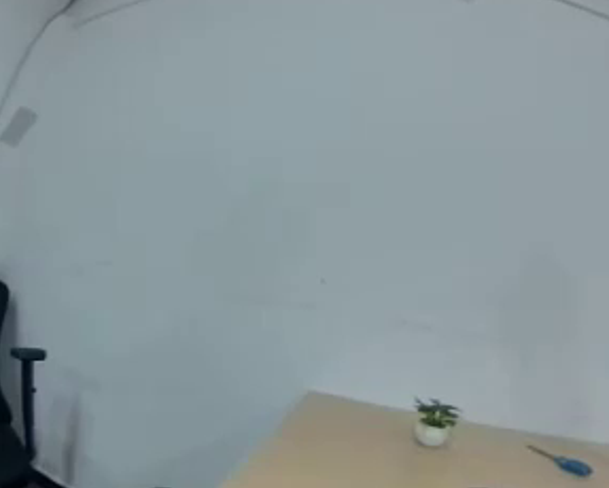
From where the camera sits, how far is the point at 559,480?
35.1 cm

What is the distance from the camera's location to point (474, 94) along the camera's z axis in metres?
0.807

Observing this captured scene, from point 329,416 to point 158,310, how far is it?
591 millimetres

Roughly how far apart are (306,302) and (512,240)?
53.1 cm

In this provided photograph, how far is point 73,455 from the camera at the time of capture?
0.880 metres

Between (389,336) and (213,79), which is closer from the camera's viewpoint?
(389,336)

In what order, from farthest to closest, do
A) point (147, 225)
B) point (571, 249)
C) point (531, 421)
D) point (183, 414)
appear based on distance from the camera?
1. point (147, 225)
2. point (183, 414)
3. point (571, 249)
4. point (531, 421)

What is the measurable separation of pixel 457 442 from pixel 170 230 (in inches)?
35.82

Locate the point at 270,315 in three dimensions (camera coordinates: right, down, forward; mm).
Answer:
(-88, 178, 803)

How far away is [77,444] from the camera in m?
0.881

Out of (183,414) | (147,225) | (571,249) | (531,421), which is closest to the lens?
(531,421)

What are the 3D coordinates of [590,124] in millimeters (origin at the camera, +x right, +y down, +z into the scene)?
(768, -390, 725)

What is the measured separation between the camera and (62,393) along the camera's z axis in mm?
928

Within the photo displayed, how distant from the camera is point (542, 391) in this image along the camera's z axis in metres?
0.611

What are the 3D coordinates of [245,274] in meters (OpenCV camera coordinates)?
(-0.156, 0.077, 0.839)

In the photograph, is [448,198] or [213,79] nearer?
[448,198]

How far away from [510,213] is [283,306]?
61.3 cm

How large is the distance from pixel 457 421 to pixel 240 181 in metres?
0.835

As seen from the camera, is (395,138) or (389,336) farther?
(395,138)

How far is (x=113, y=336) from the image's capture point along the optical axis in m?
0.906

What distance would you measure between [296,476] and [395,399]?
43.6 cm

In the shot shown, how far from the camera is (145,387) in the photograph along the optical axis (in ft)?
2.787

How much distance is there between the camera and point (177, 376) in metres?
0.830
